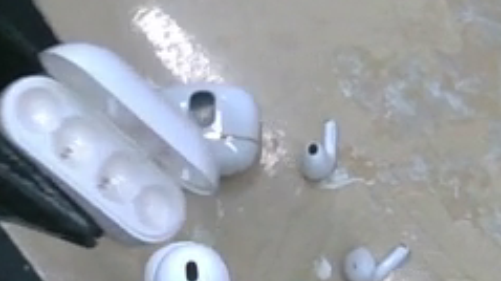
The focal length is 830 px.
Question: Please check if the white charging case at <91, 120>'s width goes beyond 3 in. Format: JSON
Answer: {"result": false}

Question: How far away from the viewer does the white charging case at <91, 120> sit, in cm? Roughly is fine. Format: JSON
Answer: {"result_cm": 25}

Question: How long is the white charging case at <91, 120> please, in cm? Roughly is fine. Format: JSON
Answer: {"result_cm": 6}

